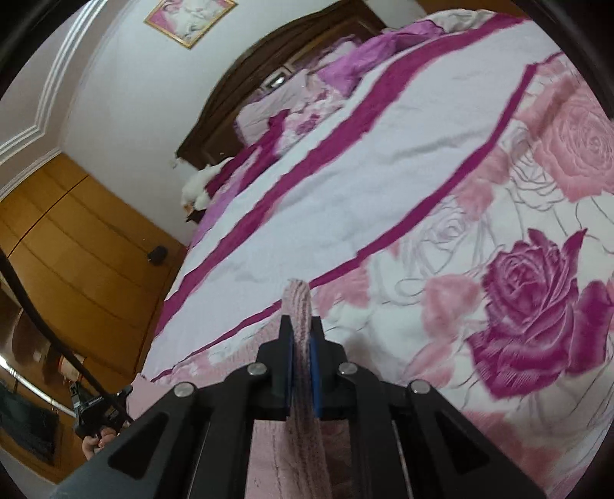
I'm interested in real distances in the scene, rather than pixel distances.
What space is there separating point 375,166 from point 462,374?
0.761 feet

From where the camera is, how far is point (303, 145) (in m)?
0.549

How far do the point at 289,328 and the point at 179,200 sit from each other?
2464 mm

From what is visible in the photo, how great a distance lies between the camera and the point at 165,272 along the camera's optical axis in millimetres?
2164

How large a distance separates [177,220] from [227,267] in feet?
7.413

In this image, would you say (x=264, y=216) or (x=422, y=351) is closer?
(x=422, y=351)

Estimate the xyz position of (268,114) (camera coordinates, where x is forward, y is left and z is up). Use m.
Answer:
(1.399, 0.198, 1.031)

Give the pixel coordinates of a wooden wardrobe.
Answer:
[77,245]

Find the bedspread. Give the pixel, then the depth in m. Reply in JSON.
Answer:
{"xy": [345, 200], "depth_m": 0.261}

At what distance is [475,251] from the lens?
11.4 centimetres

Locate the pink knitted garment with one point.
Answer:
(299,307)

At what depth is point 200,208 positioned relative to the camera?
177.3 centimetres

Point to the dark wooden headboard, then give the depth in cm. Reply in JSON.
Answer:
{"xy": [245, 88], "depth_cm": 141.0}

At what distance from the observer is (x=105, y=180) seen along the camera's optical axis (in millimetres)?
1887

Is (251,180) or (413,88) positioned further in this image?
(251,180)

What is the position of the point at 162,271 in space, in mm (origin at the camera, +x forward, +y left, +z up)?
(2130, 1369, -95)

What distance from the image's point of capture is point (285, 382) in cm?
7.3

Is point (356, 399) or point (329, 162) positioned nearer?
point (356, 399)

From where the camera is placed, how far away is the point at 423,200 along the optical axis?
17.1 cm

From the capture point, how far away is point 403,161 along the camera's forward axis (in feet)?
0.687

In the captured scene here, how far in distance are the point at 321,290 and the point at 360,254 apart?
49 mm
